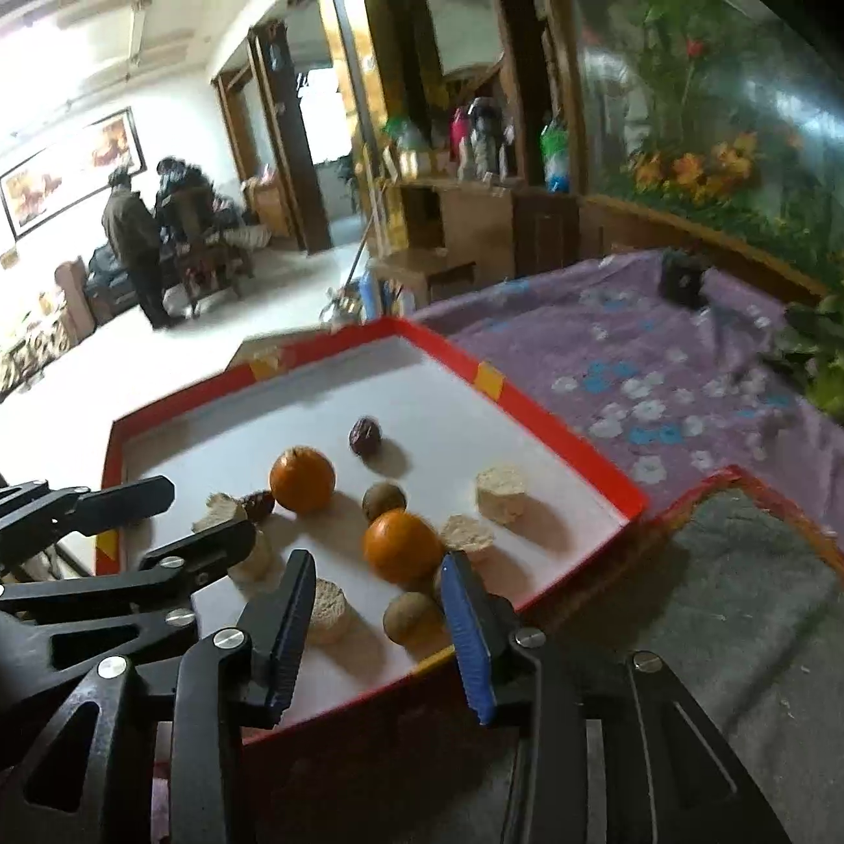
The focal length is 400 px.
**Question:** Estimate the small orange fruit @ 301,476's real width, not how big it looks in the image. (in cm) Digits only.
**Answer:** 3.3

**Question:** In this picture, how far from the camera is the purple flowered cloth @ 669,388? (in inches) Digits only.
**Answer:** 9.9

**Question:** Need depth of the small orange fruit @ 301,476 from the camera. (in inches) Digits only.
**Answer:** 7.6

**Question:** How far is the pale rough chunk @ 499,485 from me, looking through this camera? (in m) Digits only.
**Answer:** 0.191

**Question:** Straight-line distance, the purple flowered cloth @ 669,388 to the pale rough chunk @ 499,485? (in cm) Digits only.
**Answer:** 19.8

